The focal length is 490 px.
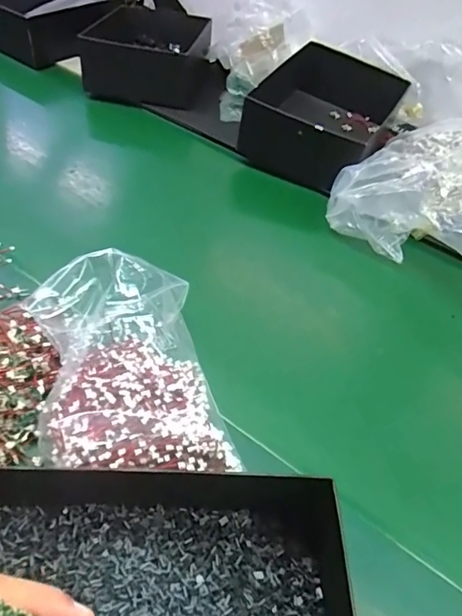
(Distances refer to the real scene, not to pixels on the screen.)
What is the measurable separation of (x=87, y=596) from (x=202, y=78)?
0.851 meters

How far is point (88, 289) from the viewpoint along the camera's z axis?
42.9 centimetres

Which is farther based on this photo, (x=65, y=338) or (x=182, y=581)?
(x=65, y=338)

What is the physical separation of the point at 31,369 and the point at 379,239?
44.6 centimetres

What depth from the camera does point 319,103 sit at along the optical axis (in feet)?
2.835

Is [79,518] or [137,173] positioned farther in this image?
[137,173]

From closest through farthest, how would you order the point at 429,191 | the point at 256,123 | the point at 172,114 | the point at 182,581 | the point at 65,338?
the point at 182,581, the point at 65,338, the point at 429,191, the point at 256,123, the point at 172,114

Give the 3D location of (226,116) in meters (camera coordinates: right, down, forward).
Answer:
(-0.009, -0.340, 0.865)

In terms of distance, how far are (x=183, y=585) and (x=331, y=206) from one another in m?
0.488

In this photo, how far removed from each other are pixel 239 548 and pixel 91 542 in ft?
0.315

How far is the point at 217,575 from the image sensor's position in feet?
1.009

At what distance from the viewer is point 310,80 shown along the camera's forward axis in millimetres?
858

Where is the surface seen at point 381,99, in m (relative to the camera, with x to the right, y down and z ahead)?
(0.260, -0.361, 0.844)

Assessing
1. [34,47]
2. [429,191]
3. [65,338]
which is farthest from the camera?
[34,47]

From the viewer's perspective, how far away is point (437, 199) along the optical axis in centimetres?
58.2

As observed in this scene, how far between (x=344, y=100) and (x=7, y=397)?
74.2cm

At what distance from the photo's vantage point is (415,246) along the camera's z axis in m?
0.624

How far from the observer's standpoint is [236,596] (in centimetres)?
30.0

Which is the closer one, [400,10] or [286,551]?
[286,551]

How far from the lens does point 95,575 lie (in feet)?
0.977

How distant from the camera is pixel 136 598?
288 mm

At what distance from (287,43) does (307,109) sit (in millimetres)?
125

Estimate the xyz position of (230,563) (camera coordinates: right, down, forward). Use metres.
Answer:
(0.000, 0.165, 0.315)
